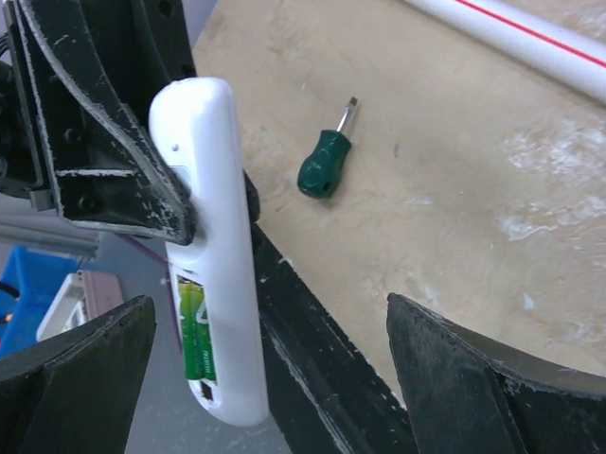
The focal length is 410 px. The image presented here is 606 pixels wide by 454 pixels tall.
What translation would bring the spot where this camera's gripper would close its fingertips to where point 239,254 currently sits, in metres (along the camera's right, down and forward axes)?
(-0.011, -0.018, 0.003)

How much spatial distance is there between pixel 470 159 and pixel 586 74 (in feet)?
0.262

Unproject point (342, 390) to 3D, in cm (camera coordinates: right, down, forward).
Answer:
(3.1, 13.1, 32.9)

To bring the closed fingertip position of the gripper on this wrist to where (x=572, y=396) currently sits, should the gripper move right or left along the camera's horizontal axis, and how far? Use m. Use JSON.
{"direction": "right", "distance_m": 0.050}

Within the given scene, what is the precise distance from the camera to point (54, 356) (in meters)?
0.080

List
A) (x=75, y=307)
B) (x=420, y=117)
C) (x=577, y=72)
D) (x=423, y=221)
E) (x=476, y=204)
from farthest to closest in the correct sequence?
(x=75, y=307)
(x=420, y=117)
(x=423, y=221)
(x=476, y=204)
(x=577, y=72)

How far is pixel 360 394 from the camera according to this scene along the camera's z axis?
1.043 feet

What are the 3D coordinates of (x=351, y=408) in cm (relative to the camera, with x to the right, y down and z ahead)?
(3.7, 14.1, 32.0)

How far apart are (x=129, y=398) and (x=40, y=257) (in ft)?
2.341

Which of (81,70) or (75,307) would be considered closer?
(81,70)

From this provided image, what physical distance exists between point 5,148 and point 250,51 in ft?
1.118

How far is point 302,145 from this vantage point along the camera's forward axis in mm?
416

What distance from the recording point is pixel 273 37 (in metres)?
0.489

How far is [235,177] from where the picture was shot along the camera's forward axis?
0.475ft

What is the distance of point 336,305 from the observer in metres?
0.346

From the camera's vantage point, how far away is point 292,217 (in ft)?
1.326

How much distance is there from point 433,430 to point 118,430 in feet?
0.276

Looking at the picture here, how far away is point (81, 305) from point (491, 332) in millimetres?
577

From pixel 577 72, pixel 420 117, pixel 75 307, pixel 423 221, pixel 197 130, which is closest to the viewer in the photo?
pixel 197 130

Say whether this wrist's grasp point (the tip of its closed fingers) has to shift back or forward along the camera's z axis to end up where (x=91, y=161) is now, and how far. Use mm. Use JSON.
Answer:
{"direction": "forward", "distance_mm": 28}

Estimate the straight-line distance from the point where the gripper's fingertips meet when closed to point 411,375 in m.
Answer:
0.053

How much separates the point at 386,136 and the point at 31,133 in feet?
0.853

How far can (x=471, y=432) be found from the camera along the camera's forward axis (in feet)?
0.282

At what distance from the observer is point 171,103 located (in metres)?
0.140

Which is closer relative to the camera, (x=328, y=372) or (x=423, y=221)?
(x=423, y=221)

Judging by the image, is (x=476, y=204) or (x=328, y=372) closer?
(x=476, y=204)

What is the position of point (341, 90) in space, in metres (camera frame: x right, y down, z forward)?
(0.036, -0.130, 0.396)
